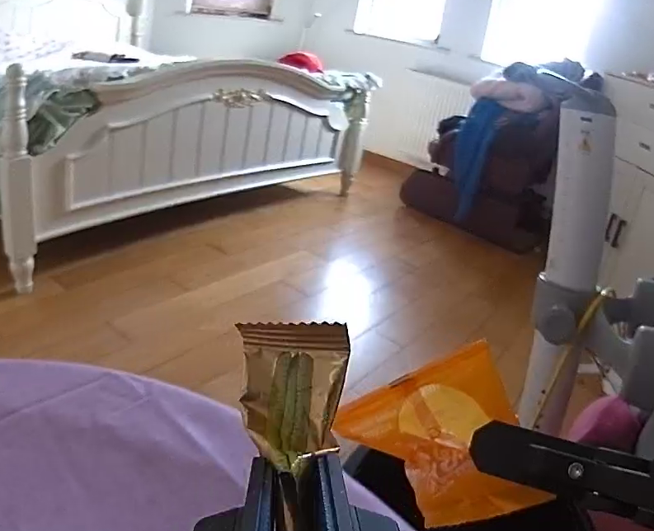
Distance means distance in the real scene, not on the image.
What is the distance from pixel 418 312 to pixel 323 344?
1.633 meters

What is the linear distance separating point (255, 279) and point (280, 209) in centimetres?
77.9

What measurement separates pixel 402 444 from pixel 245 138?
1973 millimetres

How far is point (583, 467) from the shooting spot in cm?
13.6

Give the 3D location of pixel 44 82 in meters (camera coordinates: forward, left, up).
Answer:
(1.285, 0.813, 0.584)

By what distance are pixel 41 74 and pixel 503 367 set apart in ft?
5.516

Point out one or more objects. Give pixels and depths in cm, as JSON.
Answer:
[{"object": "long gold snack wrapper", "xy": [294, 399], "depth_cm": 12.6}, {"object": "purple table", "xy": [35, 430], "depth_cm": 26.5}]

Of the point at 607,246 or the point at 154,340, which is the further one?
the point at 607,246

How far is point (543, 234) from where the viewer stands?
271.6 centimetres

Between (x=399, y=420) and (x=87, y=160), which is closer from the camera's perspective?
(x=399, y=420)

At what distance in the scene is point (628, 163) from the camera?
1.958 metres

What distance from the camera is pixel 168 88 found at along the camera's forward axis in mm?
1603

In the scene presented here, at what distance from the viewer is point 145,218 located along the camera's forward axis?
204.2 centimetres

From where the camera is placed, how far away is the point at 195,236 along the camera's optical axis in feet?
6.428

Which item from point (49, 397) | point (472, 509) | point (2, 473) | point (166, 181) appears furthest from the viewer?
point (166, 181)

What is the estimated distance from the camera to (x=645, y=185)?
1874 mm

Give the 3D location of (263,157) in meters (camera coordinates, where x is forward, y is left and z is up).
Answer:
(2.187, 0.268, 0.474)

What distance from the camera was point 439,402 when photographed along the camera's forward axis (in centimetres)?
18.2
